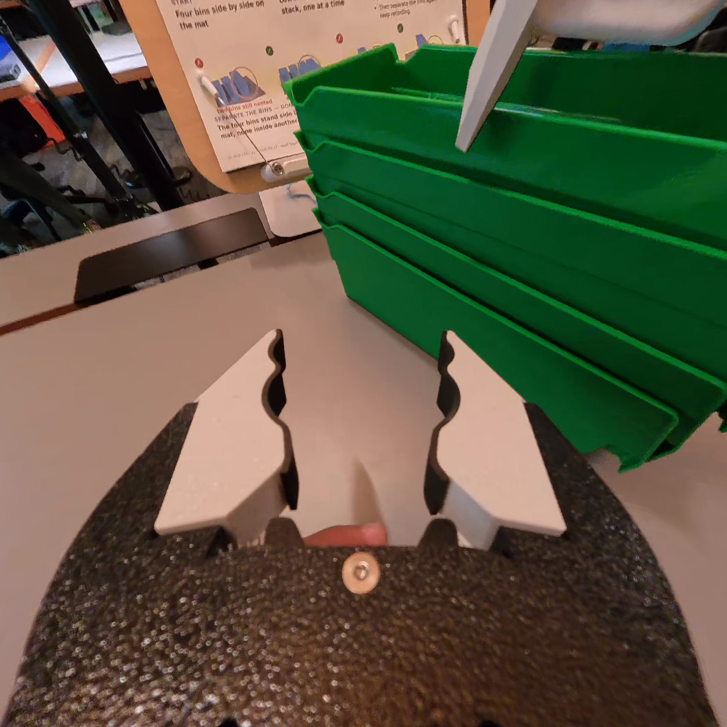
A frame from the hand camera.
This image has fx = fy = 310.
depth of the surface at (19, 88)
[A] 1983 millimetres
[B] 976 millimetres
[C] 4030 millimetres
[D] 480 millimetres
[B] 976 millimetres

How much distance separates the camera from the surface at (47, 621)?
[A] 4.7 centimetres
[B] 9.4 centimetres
[A] 4.7 centimetres

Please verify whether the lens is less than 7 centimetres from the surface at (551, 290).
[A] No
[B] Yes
[A] No

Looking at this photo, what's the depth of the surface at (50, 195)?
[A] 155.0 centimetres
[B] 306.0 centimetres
[A] 155.0 centimetres

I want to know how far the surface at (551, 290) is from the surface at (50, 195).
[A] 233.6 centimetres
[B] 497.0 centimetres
[A] 233.6 centimetres

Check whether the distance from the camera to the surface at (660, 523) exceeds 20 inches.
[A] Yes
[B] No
[B] No

